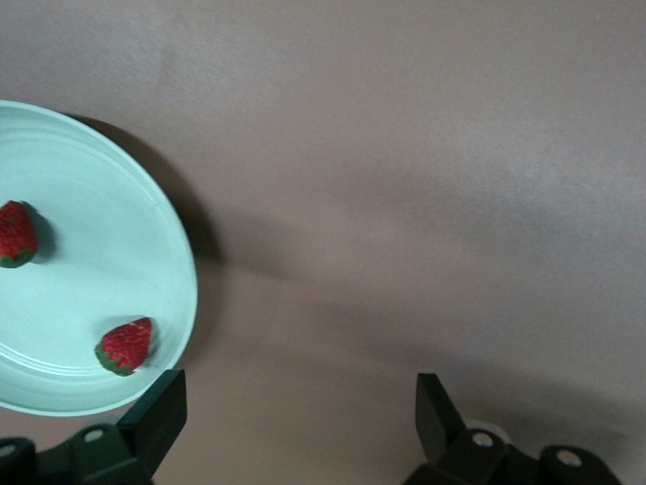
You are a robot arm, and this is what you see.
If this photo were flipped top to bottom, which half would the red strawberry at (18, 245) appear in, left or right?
left
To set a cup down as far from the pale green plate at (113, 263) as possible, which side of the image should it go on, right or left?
right
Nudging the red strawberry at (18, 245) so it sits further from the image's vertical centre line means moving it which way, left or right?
left
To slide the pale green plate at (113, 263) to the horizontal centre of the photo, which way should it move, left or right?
right
